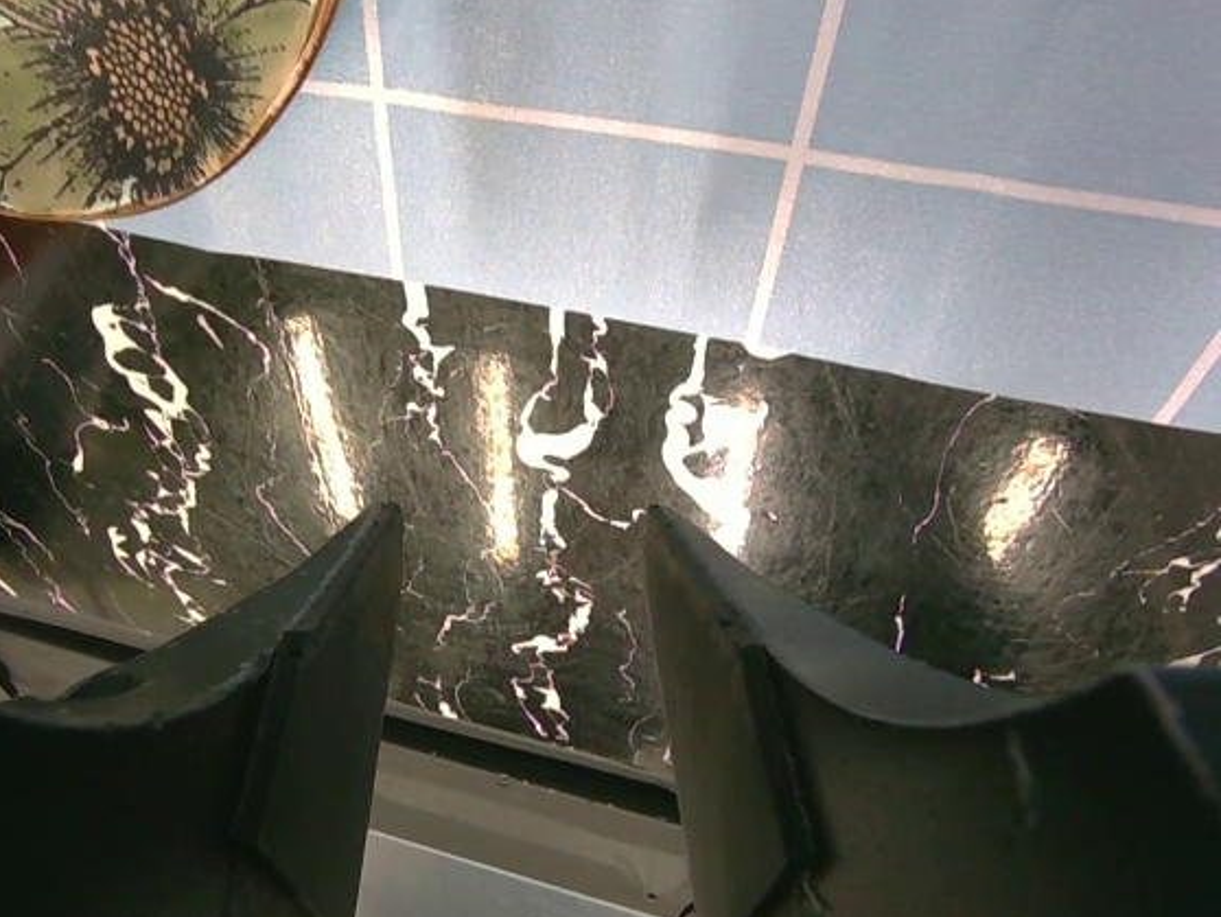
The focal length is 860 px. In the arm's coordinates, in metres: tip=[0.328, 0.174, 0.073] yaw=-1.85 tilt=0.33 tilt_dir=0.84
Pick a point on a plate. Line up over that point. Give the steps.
Plate: pixel (55, 47)
Where the gripper would land: (603, 317)
Gap right in the image ≈ -0.117 m
Gap up in the image ≈ 0.054 m
Image right, in the arm's axes = (cos(yaw), sin(yaw)) = (cos(-1.85), sin(-1.85)) = (-0.276, -0.961)
Image up, in the arm's axes = (-sin(yaw), cos(yaw)) = (0.961, -0.276)
Move = gap right · image right + gap up · image up = -0.117 · (-0.276, -0.961) + 0.054 · (0.961, -0.276) = (0.084, 0.098) m
Goal = tip + move = (0.328, 0.174) + (0.084, 0.098) = (0.412, 0.272) m
Distance to move = √(0.084² + 0.098²) = 0.129 m
Lined up already (within 0.02 m)? 0.129 ≥ 0.02, so no
